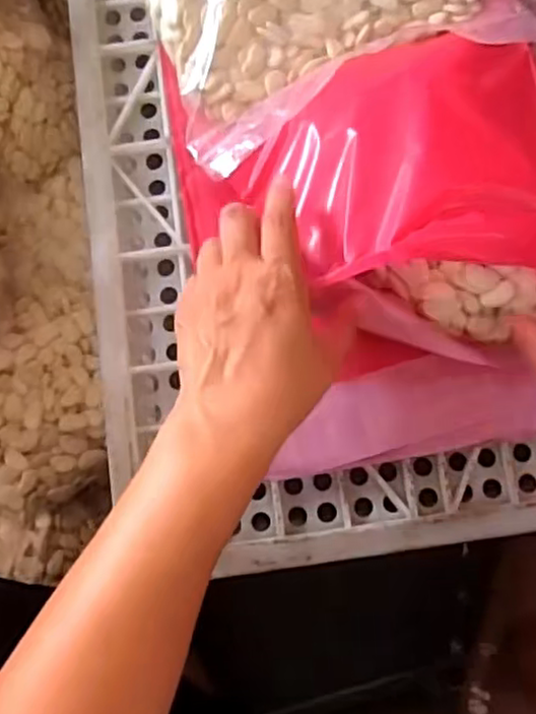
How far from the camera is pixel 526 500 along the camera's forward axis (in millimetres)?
455

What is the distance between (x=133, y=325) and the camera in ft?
1.585

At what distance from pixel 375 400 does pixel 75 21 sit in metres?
0.357

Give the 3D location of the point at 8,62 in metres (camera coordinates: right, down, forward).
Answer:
(-0.204, -0.232, 0.550)

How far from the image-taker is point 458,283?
1.388ft

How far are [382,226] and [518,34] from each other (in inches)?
7.72

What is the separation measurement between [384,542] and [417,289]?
163 mm

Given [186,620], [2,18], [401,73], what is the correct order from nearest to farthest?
[186,620] < [401,73] < [2,18]

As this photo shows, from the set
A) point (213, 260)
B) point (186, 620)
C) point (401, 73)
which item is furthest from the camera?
point (401, 73)

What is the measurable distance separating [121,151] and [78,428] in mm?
230

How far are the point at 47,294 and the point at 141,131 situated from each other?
0.607ft

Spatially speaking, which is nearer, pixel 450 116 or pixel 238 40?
pixel 450 116

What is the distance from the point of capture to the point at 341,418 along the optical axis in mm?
455

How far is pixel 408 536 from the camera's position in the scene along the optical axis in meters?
0.453

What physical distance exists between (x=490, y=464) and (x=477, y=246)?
0.155m

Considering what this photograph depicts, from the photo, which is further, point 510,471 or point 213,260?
point 510,471

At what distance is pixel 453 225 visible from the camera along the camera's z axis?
0.386 metres

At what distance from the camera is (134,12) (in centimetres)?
52.5

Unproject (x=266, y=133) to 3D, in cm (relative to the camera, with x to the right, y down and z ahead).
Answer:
(-0.1, -14.5, 44.9)

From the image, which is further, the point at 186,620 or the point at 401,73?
the point at 401,73

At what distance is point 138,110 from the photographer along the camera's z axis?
19.99 inches

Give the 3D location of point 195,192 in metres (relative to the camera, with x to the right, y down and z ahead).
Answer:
(-0.050, -0.114, 0.484)

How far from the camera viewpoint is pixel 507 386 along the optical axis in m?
0.467
